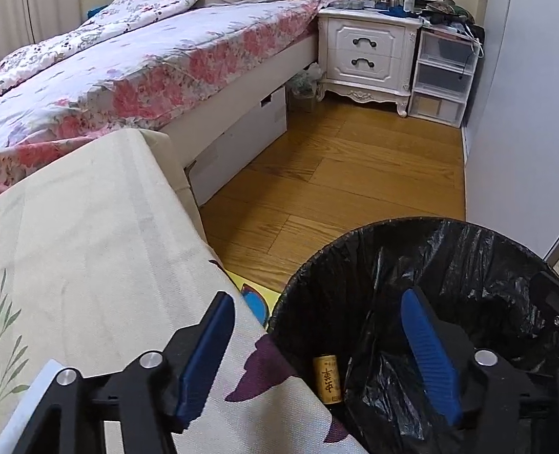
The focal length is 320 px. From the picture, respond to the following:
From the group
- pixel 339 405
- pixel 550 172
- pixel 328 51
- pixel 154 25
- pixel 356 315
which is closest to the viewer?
pixel 339 405

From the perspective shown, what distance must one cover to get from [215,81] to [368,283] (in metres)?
0.862

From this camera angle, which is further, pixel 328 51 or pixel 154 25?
pixel 328 51

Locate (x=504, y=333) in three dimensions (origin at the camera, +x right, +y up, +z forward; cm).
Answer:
(21.4, -10.7, 23.5)

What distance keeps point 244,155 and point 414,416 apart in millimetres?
1191

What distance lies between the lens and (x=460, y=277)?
0.864 ft

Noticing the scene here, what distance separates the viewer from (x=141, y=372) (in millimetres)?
72

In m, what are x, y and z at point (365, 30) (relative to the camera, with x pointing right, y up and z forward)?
(0.412, 1.005, 1.333)

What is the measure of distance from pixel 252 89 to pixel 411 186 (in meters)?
0.740

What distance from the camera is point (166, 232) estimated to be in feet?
0.649

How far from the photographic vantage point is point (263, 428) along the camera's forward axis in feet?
0.374

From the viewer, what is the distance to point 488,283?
0.821 feet

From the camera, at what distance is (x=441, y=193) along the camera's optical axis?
1.142 meters

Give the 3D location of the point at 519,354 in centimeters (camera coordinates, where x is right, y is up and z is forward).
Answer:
(22.8, -12.9, 22.1)

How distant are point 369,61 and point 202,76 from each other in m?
1.020

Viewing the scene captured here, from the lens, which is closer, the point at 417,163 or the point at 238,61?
the point at 238,61

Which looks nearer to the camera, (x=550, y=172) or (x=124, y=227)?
(x=124, y=227)

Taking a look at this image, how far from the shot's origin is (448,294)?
0.266 meters

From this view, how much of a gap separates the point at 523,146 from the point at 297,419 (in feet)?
2.523

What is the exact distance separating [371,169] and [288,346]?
1.150 m

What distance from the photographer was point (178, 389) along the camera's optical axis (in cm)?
7.2

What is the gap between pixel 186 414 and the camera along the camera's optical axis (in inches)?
2.62

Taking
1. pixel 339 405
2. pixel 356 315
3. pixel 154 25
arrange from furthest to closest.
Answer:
1. pixel 154 25
2. pixel 356 315
3. pixel 339 405
